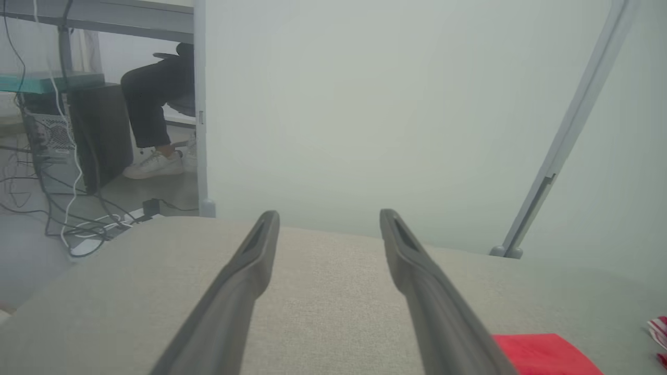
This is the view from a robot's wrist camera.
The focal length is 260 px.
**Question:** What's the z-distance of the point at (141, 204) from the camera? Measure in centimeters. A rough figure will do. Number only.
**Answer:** 126

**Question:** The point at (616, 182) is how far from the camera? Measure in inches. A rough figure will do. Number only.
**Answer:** 30

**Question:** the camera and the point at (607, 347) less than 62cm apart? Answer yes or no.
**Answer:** yes

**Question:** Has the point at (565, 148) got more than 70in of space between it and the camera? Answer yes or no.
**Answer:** no

